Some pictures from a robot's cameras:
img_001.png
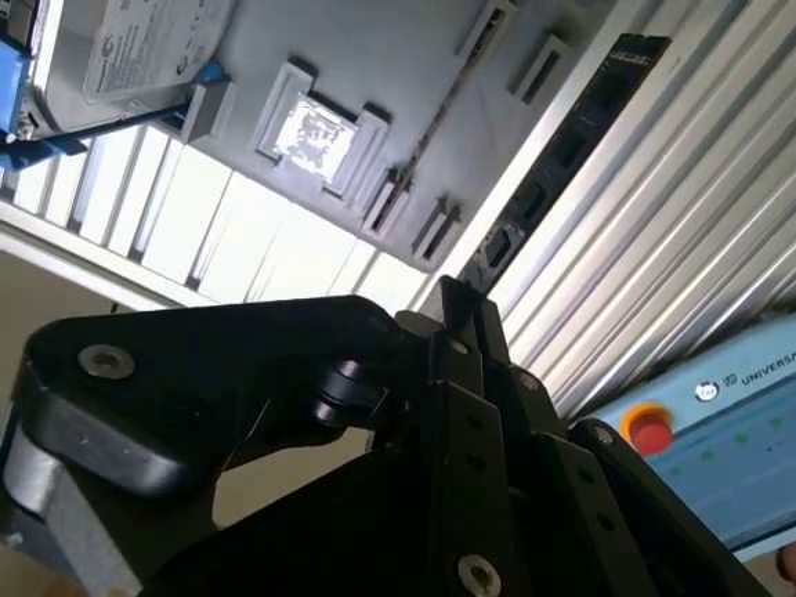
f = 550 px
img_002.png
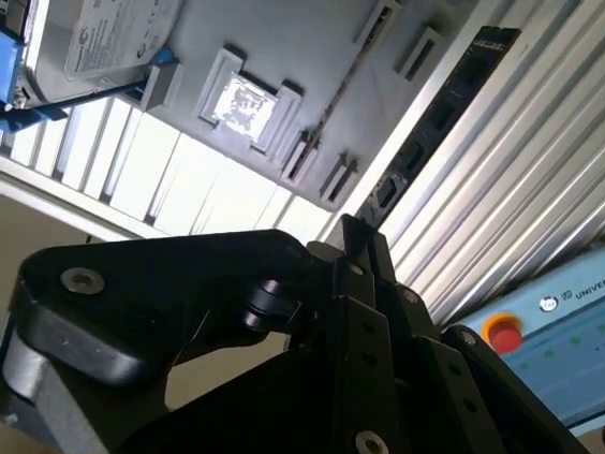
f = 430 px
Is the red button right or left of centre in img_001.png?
right
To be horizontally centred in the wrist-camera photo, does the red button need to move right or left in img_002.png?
left
